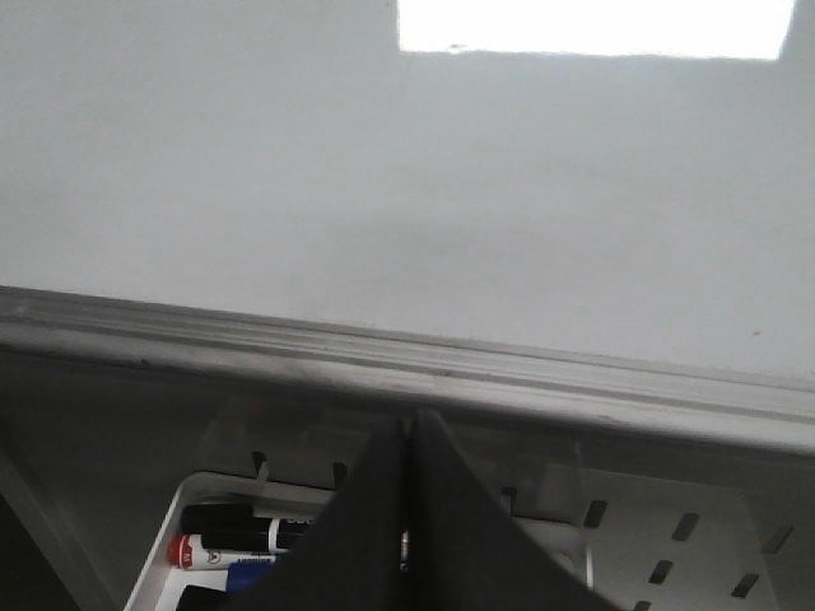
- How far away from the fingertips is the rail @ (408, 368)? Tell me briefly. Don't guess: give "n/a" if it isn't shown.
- Roughly 8.8cm.
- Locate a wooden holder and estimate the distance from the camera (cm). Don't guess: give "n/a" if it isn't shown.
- n/a
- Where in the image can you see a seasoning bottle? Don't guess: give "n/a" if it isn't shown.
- n/a
